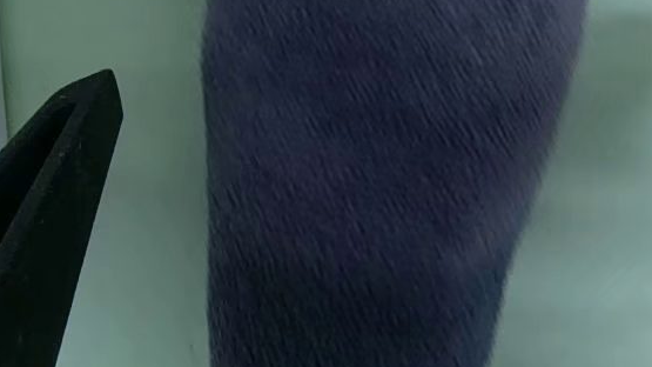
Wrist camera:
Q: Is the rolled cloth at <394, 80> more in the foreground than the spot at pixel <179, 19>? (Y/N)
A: Y
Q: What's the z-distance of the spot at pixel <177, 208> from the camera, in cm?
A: 16.0 cm.
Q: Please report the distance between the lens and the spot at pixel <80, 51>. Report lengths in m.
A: Somewhere near 0.152 m.
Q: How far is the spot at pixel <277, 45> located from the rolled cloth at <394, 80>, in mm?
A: Around 17 mm.
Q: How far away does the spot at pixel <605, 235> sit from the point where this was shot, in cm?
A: 15.3 cm or so.
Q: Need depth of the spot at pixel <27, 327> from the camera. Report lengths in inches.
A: Depth: 3.4 in.
